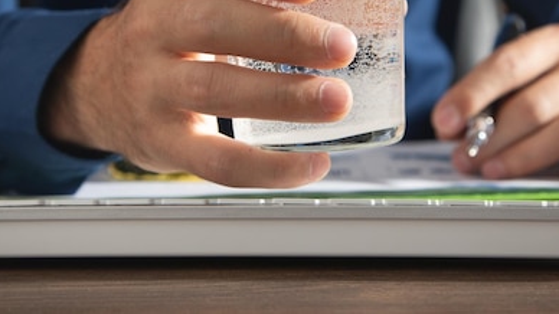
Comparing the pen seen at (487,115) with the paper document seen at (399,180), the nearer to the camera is the paper document.
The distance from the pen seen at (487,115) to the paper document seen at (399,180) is 17.0 centimetres.
